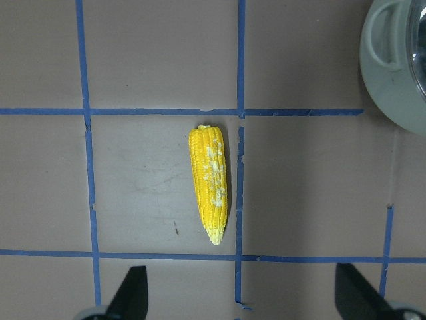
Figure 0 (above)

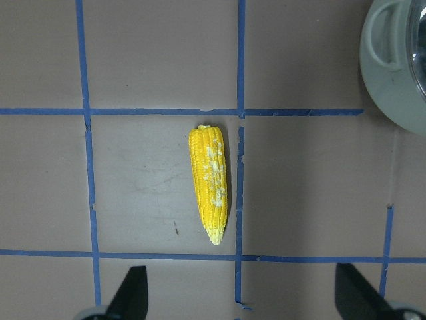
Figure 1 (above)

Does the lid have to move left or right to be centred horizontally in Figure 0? left
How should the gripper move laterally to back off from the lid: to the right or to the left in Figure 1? left
